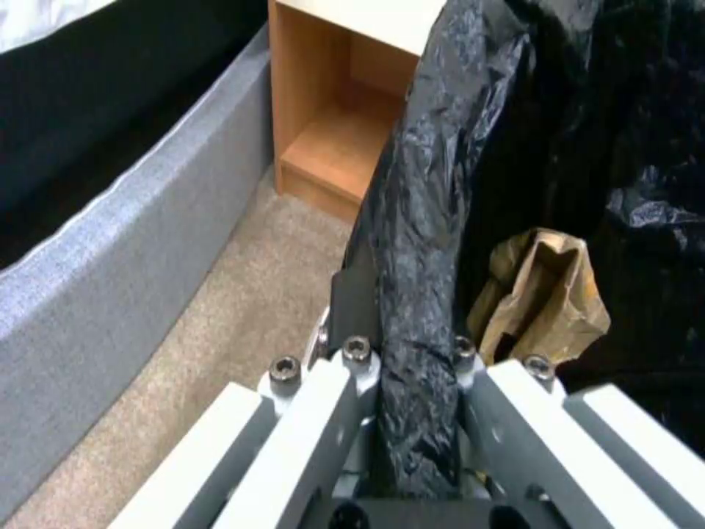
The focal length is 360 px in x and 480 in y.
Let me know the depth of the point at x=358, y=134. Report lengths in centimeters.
73.2 centimeters
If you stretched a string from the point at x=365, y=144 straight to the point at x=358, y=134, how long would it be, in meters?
0.026 meters
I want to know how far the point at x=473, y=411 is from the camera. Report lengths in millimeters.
92 millimeters
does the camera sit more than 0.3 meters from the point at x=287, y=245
Yes
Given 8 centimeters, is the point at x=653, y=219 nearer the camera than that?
No
